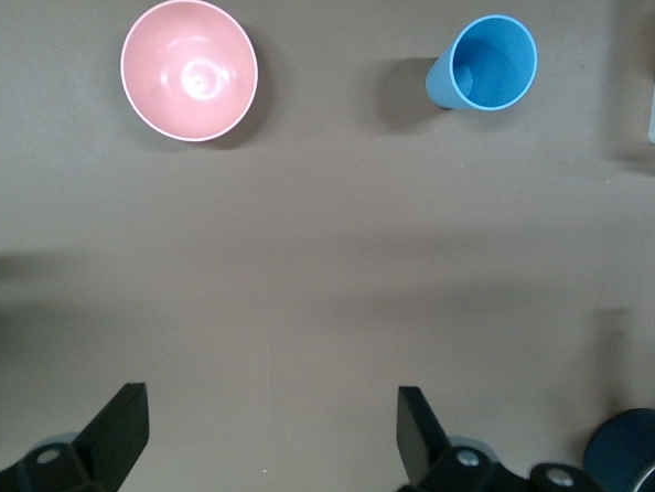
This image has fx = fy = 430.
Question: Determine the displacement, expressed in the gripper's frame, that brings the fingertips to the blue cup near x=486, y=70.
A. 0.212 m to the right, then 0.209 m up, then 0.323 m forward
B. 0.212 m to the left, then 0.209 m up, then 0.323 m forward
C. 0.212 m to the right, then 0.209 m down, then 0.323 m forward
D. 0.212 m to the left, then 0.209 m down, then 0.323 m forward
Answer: A.

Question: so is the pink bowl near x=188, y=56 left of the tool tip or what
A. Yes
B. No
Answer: A.

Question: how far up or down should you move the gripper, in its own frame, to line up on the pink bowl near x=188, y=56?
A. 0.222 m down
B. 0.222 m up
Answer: B.

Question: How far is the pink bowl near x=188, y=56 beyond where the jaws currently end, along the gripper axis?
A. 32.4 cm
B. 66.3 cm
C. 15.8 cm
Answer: A.

